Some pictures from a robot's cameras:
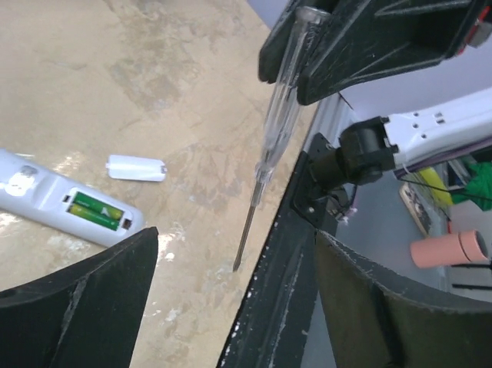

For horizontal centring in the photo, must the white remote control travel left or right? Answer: right
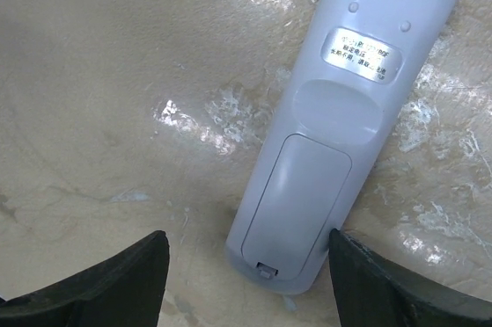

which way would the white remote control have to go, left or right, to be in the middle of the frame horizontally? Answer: left
